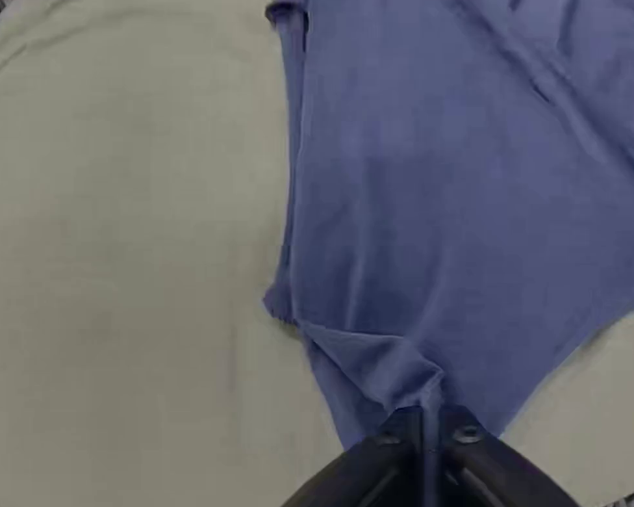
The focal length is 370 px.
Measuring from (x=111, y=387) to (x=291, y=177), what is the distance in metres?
0.135

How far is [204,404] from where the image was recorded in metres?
0.149

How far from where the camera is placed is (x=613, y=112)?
16.0cm

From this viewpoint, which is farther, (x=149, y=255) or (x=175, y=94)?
(x=175, y=94)

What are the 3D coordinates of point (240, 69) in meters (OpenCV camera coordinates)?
(-0.055, -0.115, 0.220)

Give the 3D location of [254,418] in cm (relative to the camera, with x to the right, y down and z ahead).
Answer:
(-2.9, 6.9, 14.8)

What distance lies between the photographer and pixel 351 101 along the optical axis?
0.187 m

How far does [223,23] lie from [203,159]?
0.137m

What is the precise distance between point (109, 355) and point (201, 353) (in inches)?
2.15

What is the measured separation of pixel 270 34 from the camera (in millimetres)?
230

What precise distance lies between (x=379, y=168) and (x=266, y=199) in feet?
0.182

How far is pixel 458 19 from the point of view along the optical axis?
0.639ft

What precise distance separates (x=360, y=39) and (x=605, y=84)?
0.156 metres

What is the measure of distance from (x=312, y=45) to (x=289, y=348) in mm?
174

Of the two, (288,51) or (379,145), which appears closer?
(379,145)

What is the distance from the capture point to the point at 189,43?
0.813 feet

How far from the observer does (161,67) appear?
9.55 inches

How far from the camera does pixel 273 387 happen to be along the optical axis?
0.494 ft

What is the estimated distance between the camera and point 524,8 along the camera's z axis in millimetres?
192

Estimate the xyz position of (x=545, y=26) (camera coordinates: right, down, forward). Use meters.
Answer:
(0.144, -0.158, 0.185)

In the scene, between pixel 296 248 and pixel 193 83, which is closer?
pixel 296 248
